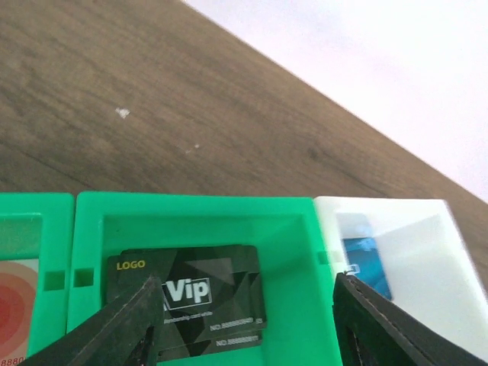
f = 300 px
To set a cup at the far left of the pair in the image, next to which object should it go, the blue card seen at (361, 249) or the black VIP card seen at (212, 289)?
the black VIP card
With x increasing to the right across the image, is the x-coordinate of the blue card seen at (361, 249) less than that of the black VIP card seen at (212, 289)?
no
